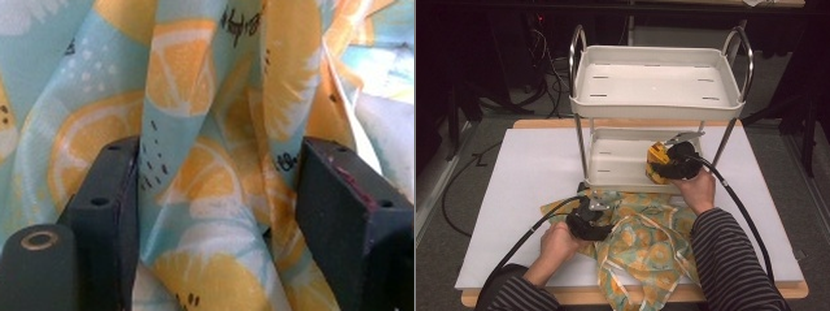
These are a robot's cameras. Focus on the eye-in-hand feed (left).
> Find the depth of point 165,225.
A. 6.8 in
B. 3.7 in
B.
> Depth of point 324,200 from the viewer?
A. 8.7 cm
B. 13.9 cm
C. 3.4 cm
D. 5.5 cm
A.
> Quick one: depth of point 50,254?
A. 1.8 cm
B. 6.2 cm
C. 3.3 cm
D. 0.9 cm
B.
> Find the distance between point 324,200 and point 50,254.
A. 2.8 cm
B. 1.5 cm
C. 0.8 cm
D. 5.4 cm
D.
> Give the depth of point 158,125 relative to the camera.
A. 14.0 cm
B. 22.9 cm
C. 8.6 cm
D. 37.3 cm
C.
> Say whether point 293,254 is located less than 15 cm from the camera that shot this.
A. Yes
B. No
A.
